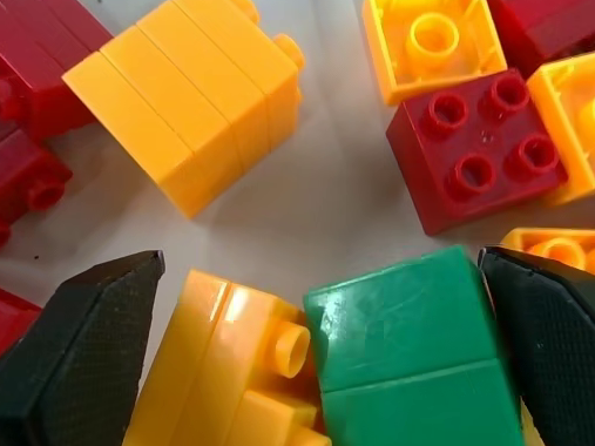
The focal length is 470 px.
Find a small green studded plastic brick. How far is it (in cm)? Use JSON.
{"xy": [419, 401], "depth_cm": 7.8}
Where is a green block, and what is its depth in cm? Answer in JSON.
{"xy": [414, 317], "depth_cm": 8.2}
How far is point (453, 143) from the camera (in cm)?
10.4
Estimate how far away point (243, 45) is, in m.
0.096
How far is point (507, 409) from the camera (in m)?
0.073
